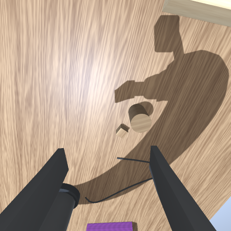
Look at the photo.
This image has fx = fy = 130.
In order to align with the cylinder seen at (139,118), should the arm translate left or right? Use a full sentence. Relative to the end effector, the cylinder seen at (139,118) falls on the right.
Sideways distance, fingertips to the cube seen at (121,131)? Use a full sentence. Taken left-right from the claw, the cube seen at (121,131) is located 0.7 in to the right.
If I'm looking through this camera, how far away is the cube seen at (121,131)? Use a full sentence. In camera coordinates, the cube seen at (121,131) has a depth of 10.3 in.
What's the remaining forward stroke to the cylinder seen at (139,118)? Use a full sentence. Along the tool axis, the cylinder seen at (139,118) sits beyond the tool tip by 4.1 in.
